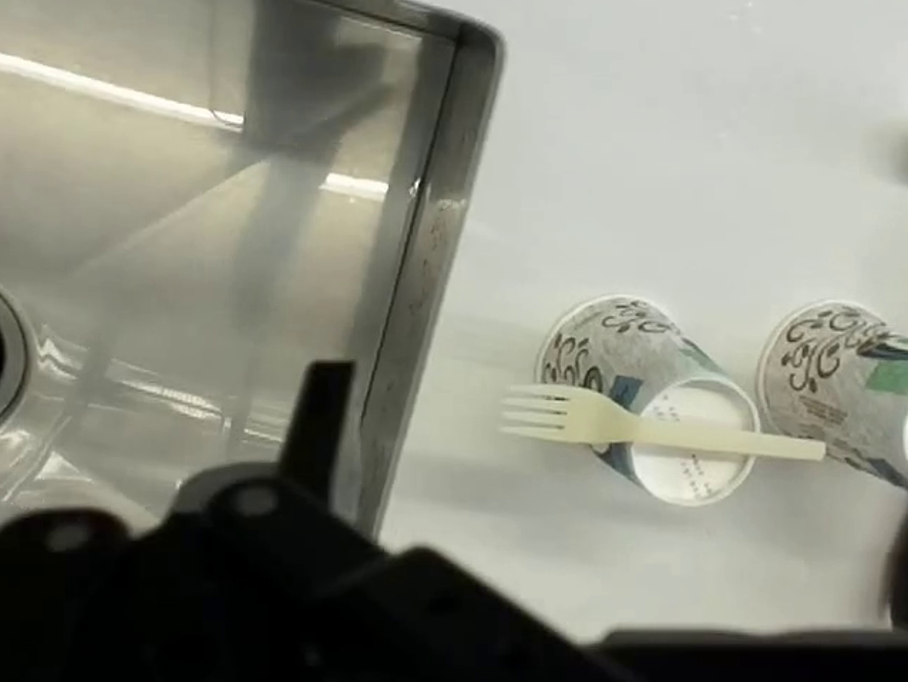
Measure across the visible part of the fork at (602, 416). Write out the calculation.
Physical size ~ 12.7 cm
Edges: (503, 407), (784, 435)
Apparent size = sqrt((784 - 503)**2 + (435 - 407)**2) = 282 px
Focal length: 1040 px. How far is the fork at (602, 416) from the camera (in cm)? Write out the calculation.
Depth = focal length * physical size / apparent size = 1040 * 12.7 / 282 = 46.8 cm
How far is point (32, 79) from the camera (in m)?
0.549
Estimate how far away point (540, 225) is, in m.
0.544
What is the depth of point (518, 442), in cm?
56.5
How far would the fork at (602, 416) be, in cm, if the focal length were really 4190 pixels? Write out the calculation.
Depth = focal length * physical size / apparent size = 4190 * 12.7 / 282 = 188.7 cm
